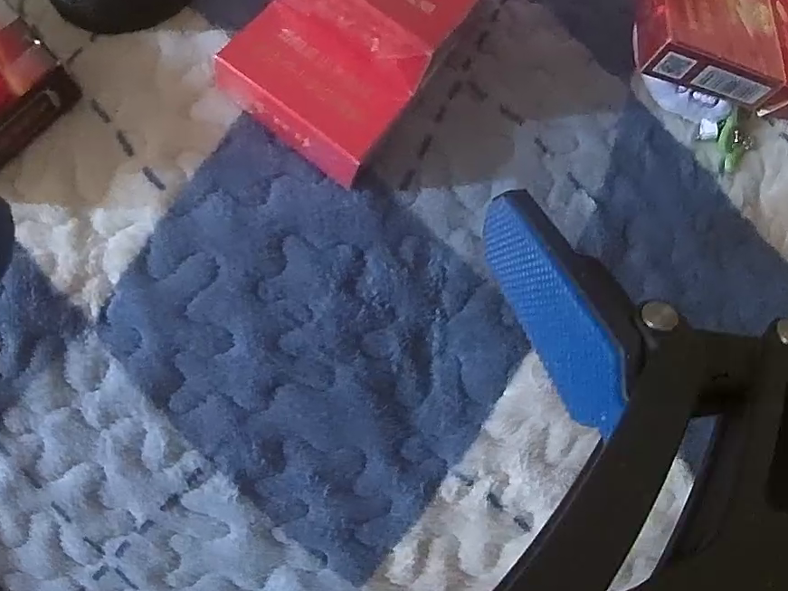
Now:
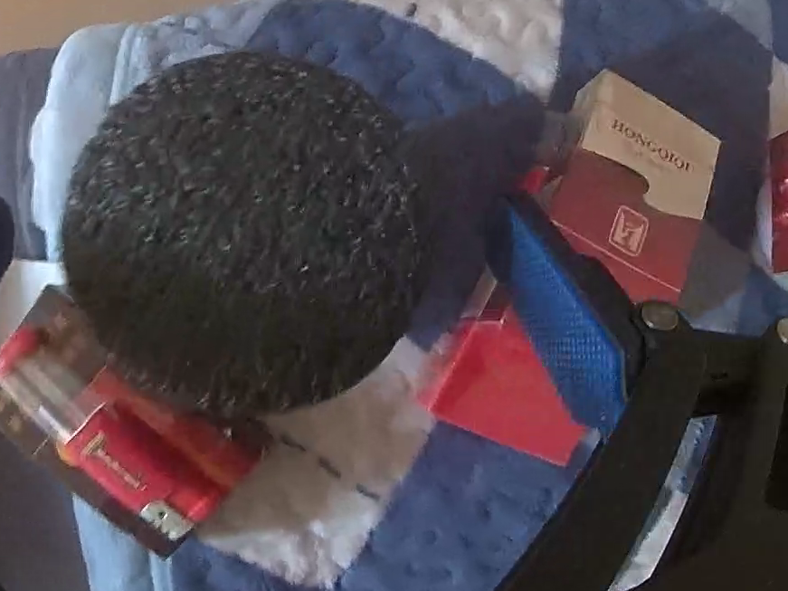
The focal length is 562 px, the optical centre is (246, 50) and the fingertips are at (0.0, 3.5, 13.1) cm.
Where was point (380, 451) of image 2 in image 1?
[176, 135]
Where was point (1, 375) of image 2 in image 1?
out of view
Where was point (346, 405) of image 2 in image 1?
[155, 80]
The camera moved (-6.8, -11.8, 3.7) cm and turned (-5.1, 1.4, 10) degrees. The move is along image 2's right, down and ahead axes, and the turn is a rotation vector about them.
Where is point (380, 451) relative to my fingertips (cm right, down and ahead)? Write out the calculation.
Same point in image 1: (176, 135)
Lens distortion: too large to triangulate
Depth by eye ≈ 14.9 cm
Right of the camera ≈ 4.5 cm
Down from the camera ≈ 13.4 cm
From the fingertips = (right, down, depth) - fingertips = (4.5, 13.4, 14.9) - (0.0, 3.5, 13.1) = (4.5, 9.9, 1.8) cm
Is that point where the fingertips would close? no
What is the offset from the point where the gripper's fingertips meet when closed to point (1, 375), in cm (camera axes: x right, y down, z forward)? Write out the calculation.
Same point in image 1: out of view, so can't triangulate
Depth by eye ≈ 14.4 cm
Right of the camera ≈ -7.8 cm
Down from the camera ≈ 10.3 cm
From the fingertips = (right, down, depth) - fingertips = (-7.8, 10.3, 14.4) - (0.0, 3.5, 13.1) = (-7.8, 6.8, 1.3) cm
Is that point where the fingertips would close? no
